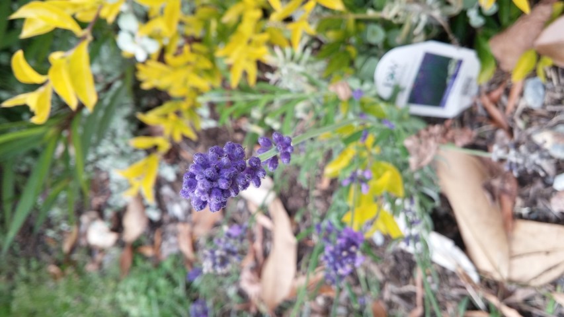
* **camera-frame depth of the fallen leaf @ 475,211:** 45 cm
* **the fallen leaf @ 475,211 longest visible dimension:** 10 cm
